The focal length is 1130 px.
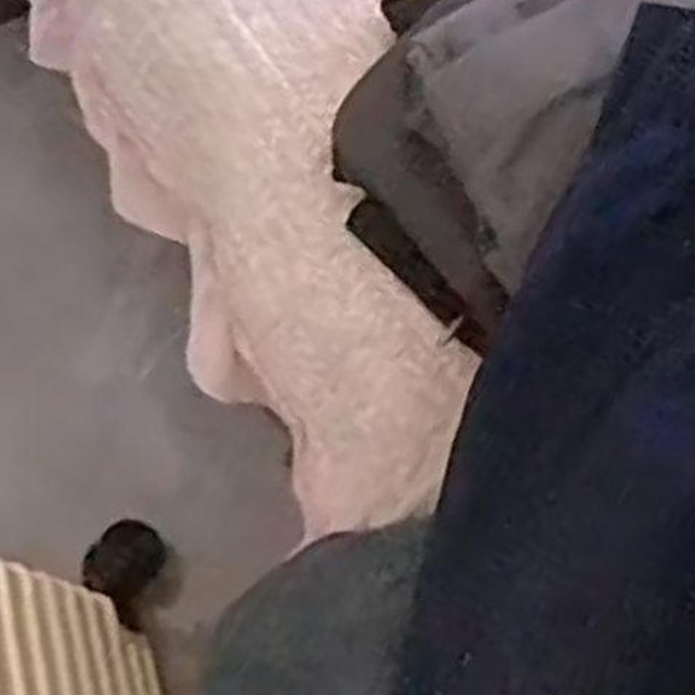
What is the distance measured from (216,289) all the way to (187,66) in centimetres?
13.2

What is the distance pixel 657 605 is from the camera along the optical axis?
40.4 cm

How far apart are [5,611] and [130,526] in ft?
0.810

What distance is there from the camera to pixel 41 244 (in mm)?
1117

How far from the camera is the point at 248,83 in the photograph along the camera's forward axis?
64.4 centimetres

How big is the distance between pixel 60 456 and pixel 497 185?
25.55 inches

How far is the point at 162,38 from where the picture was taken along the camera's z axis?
67.5 centimetres

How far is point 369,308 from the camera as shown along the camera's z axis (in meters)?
0.599

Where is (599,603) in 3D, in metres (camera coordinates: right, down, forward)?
(0.092, 0.092, 0.407)

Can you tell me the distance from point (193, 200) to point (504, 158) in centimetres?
28.5

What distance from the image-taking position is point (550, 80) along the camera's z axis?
0.473 m

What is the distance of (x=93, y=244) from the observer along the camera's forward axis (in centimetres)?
110.5

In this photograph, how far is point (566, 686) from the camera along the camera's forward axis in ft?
1.307

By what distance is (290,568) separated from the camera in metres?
0.514

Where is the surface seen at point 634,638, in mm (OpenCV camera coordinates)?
(103, 103, 401)

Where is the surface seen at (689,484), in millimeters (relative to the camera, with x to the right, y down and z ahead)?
(127, 51, 411)

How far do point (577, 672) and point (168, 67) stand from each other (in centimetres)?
43.7
